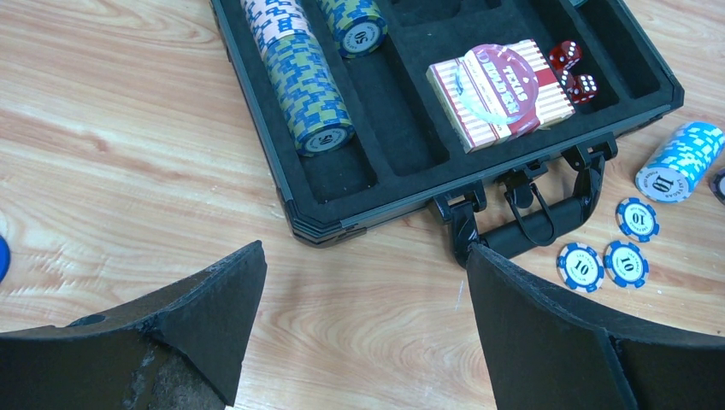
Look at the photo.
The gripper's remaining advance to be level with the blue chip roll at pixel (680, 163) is 13 cm.
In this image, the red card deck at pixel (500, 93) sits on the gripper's right.
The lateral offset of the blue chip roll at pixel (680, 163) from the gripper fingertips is 25 cm right.
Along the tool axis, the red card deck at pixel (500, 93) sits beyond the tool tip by 14 cm.
